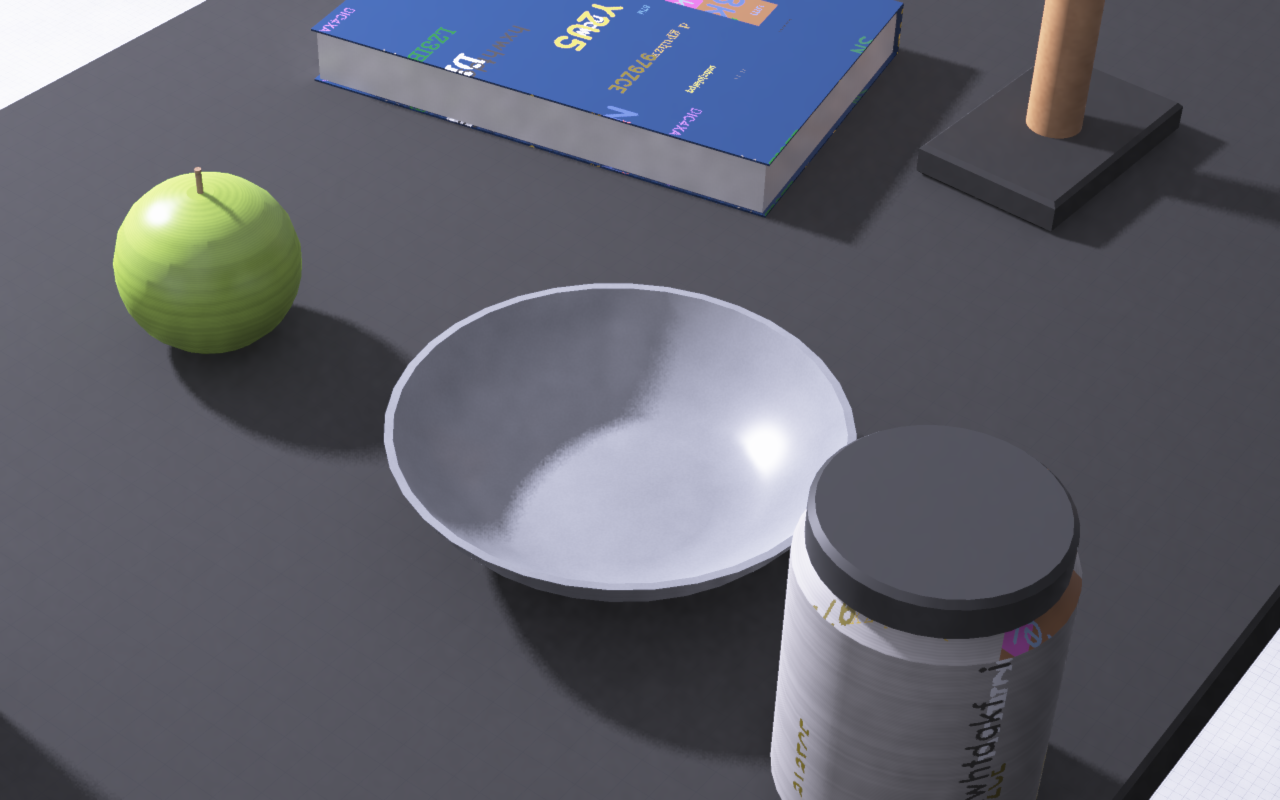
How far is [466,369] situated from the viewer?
813 millimetres

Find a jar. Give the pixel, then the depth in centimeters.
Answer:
[925, 621], 60.6 centimeters

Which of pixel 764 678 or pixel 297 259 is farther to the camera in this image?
pixel 297 259

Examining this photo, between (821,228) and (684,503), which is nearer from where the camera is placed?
(684,503)

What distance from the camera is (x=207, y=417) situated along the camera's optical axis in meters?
0.827

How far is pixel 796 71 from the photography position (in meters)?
0.975

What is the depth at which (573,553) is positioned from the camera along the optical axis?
0.771 metres

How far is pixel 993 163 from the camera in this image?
0.945 meters

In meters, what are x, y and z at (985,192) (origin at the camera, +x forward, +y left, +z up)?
(0.944, -0.145, 0.087)

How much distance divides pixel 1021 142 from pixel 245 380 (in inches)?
13.64

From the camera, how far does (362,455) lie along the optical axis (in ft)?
2.669

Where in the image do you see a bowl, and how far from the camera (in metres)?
(615, 439), 0.818 metres

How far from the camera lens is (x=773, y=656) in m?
0.742

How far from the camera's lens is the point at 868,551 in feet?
2.021

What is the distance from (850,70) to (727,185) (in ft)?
0.309

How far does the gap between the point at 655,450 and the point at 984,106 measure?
264mm

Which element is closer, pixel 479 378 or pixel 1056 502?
pixel 1056 502

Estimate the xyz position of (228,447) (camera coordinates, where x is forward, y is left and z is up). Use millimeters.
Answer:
(815, 149, -17)

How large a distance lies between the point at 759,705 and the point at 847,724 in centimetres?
9.0
